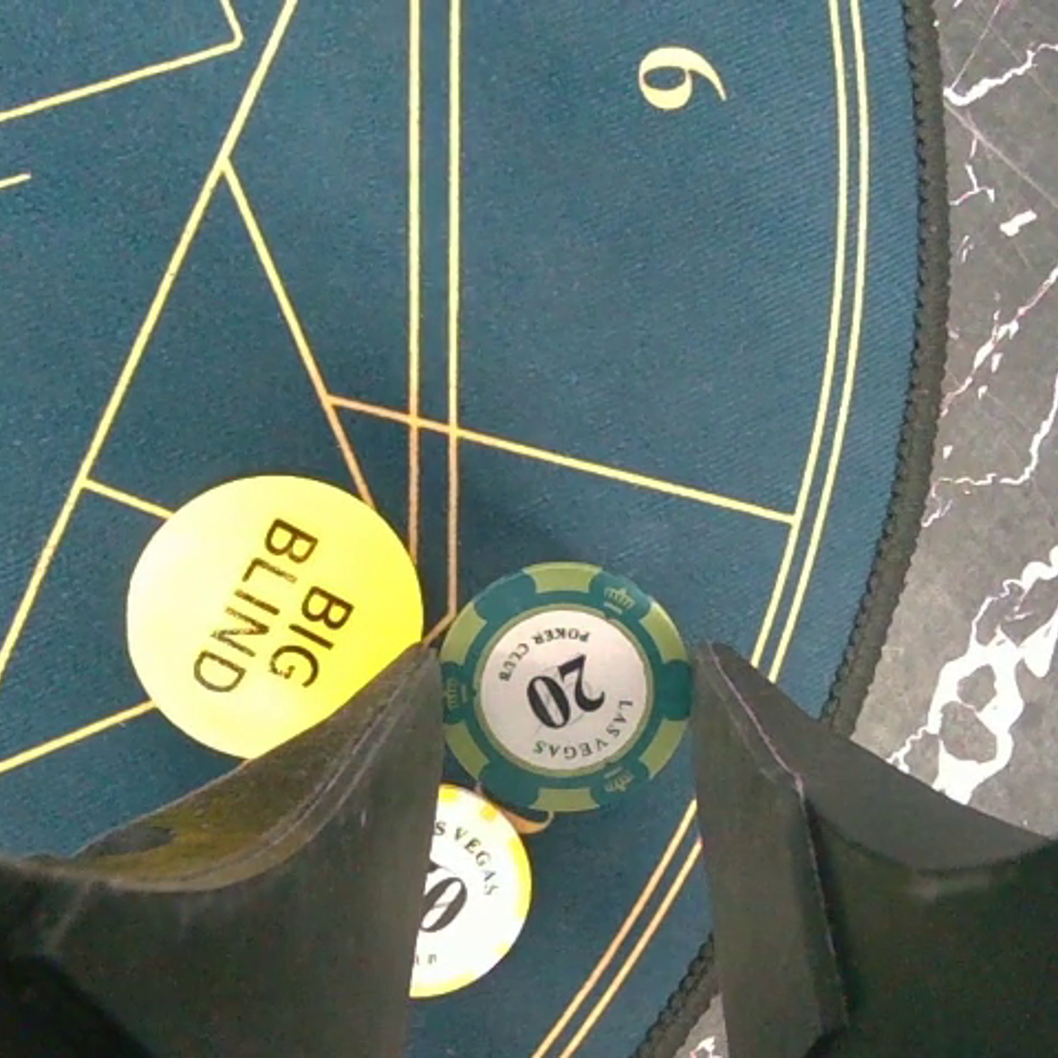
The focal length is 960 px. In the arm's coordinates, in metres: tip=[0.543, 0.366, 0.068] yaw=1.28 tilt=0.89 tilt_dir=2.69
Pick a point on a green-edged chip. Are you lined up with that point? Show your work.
Green-edged chip: pixel (563, 644)
Where the gripper would land, going straight down: (569, 660)
Offset right in the picture ≈ -0.002 m
Offset up in the picture ≈ 0.003 m
Picture right, in the arm's axes = (cos(yaw), sin(yaw)) = (cos(1.28), sin(1.28)) = (0.287, 0.958)
Picture up, in the arm's axes = (-sin(yaw), cos(yaw)) = (-0.958, 0.287)
Move = offset right × picture right + offset up × picture up = -0.002 × (0.287, 0.958) + 0.003 × (-0.958, 0.287) = (-0.003, -0.001) m
New position = tip + move = (0.543, 0.366) + (-0.003, -0.001) = (0.540, 0.365) m
Distance to move = √((-0.003)² + (-0.001)²) = 0.003 m
Lined up (within 0.02 m)? 0.003 < 0.02, so yes
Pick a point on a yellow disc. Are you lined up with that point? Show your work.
Yellow disc: pixel (278, 596)
Where the gripper would land, going straight down: (569, 660)
Offset right in the picture ≈ -0.047 m
Offset up in the picture ≈ 0.009 m
Picture right, in the arm's axes = (cos(yaw), sin(yaw)) = (cos(1.28), sin(1.28)) = (0.287, 0.958)
Picture up, in the arm's axes = (-sin(yaw), cos(yaw)) = (-0.958, 0.287)
Move = offset right × picture right + offset up × picture up = -0.047 × (0.287, 0.958) + 0.009 × (-0.958, 0.287) = (-0.022, -0.042) m
New position = tip + move = (0.543, 0.366) + (-0.022, -0.042) = (0.521, 0.324) m
Distance to move = √((-0.022)² + (-0.042)²) = 0.047 m
Lined up (within 0.02 m)? 0.047 ≥ 0.02, so no
